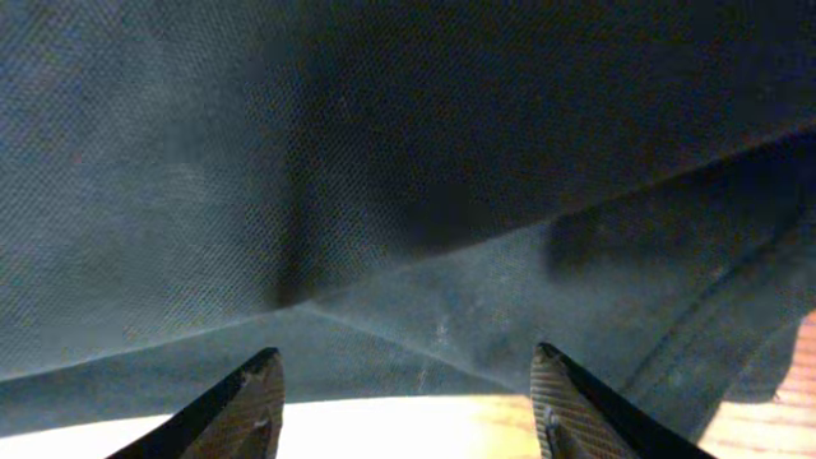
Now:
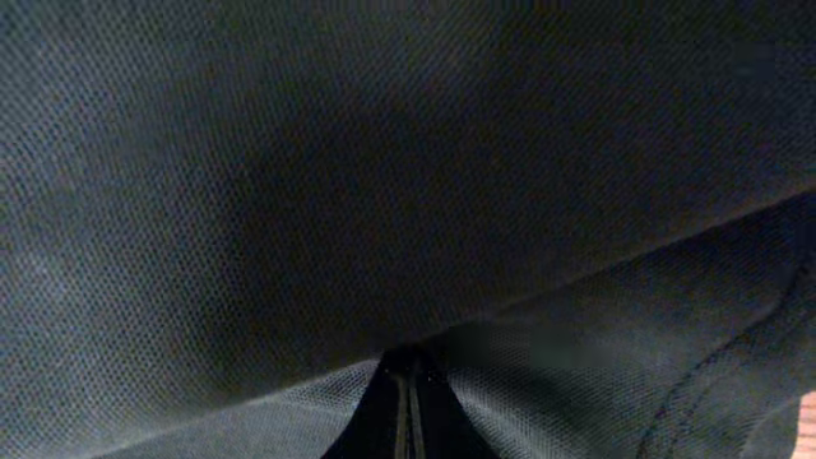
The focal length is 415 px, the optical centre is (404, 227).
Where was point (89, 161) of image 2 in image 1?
[225, 96]
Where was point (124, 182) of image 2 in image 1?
[250, 115]
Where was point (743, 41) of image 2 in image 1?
out of view
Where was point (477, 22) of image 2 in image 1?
out of view
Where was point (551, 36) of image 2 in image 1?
out of view
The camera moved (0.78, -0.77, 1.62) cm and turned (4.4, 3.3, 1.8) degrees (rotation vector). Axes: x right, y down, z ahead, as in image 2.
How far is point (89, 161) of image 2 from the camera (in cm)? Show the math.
In image 1: (225, 96)
Lens distortion: small
With the camera's turn undone = (225, 96) rotated by (-4.4, -3.3, -1.8) degrees = (196, 133)
Shift in x = 196 − 89 = 107 px
Pixels from centre = 196 − 404 = -208 px
Depth = (focal length × move right − pixels from centre × move ahead) ÷ shift = (415 × 0.78 − (-208) × 1.62) ÷ 107 = (323.7 − (-336.96)) ÷ 107 = 660.66 ÷ 107 = 6.2 cm
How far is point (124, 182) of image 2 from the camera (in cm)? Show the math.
In image 1: (250, 115)
Lens distortion: small
With the camera's turn undone = (250, 115) rotated by (-4.4, -3.3, -1.8) degrees = (222, 152)
Shift in x = 222 − 124 = 98 px
Pixels from centre = 222 − 404 = -182 px
Depth = (focal length × move right − pixels from centre × move ahead) ÷ shift = (415 × 0.78 − (-182) × 1.62) ÷ 98 = (323.7 − (-294.84)) ÷ 98 = 618.54 ÷ 98 = 6.3 cm
